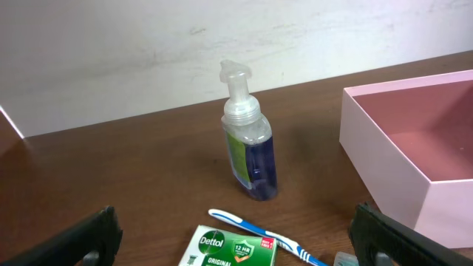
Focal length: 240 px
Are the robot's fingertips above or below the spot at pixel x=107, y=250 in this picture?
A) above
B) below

A) above

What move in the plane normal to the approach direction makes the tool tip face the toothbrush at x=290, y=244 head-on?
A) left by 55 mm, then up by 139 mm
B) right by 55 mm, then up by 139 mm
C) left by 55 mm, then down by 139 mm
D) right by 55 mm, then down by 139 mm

D) right by 55 mm, then down by 139 mm

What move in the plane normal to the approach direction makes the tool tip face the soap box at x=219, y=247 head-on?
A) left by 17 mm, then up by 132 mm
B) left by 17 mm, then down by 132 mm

B) left by 17 mm, then down by 132 mm

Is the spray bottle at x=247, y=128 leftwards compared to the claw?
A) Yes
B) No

B) No

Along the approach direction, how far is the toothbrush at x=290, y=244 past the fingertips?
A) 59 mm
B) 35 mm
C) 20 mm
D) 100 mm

D) 100 mm

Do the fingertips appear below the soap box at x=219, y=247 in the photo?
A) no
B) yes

A) no

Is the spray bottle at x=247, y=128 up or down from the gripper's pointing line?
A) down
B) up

A) down

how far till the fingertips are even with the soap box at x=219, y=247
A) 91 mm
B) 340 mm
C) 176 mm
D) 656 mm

A) 91 mm

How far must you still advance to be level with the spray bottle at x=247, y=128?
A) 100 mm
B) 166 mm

B) 166 mm

